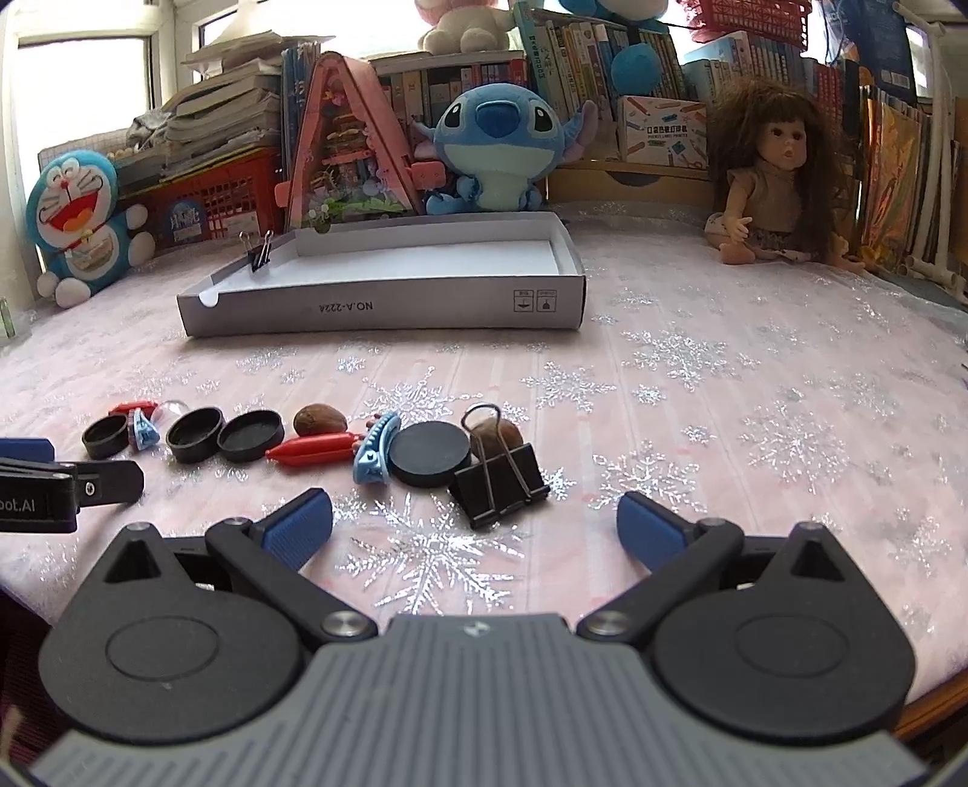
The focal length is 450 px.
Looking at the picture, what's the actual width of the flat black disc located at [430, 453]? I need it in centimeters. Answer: 3.3 centimeters
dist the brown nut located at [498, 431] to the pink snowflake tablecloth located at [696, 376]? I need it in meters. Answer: 0.131 meters
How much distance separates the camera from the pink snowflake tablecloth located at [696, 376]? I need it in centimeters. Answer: 23.1 centimeters
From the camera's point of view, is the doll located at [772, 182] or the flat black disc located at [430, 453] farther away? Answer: The doll
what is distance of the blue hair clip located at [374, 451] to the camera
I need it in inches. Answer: 6.7 inches
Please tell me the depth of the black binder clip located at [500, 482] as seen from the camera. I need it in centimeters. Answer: 16.3 centimeters
